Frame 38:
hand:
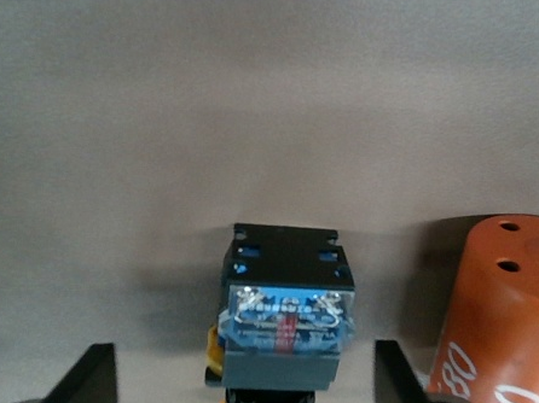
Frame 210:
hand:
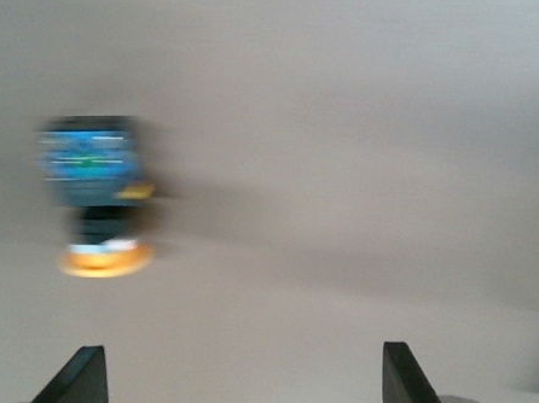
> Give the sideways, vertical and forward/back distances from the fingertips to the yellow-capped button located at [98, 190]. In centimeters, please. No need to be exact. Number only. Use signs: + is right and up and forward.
-8, 5, 6
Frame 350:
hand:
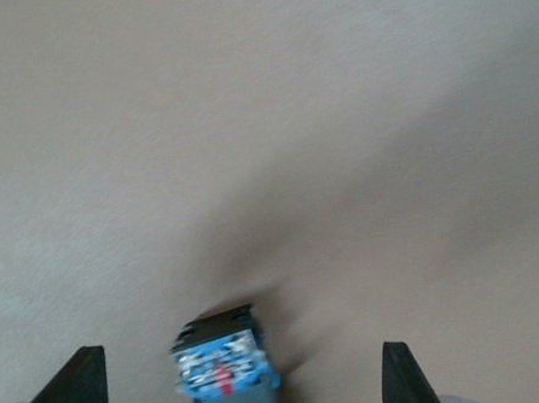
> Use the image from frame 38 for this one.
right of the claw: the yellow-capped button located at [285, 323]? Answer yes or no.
yes
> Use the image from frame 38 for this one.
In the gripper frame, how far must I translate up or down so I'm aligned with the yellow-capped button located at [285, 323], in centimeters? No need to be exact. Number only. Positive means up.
3
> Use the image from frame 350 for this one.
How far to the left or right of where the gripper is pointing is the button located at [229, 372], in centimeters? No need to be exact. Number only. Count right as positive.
-1
